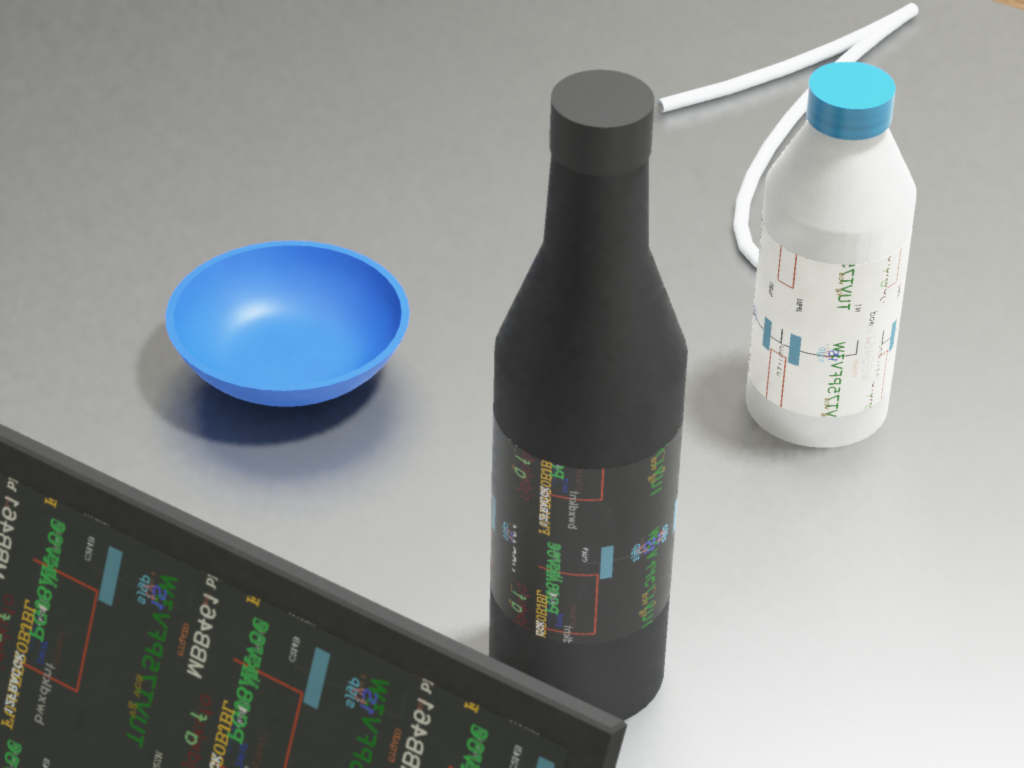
Which is nearer to us in this shot, the bottle at (589, 418) or the bowl at (287, 321)?
bottle
Give me the range from the camera to the spot at (225, 392). [centimeters] Roughly is fine. Just the number.
105
From the viewpoint of this shot, is the spot at (584, 213) under 200 centimeters away?
yes
For this image, is the camera closer to the spot at (450, 313) or not, when compared with the spot at (652, 426)?
no
From this vantage point, how far off is the spot at (884, 197) (centimeters)? Roughly is fine. Just the number.
99
